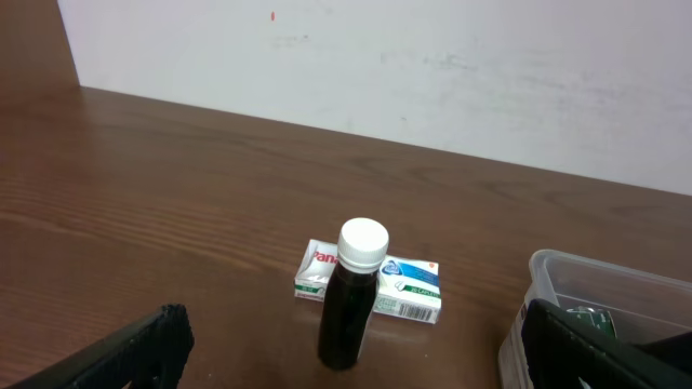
Input: Please say which is farther from the gripper's fingertips: the white cap @ (363,238) or the container @ (644,298).
Output: the container
Input: Which direction, right or left, would a robot push the Panadol box @ (409,297) to get it to the container @ (644,298)?
Output: right
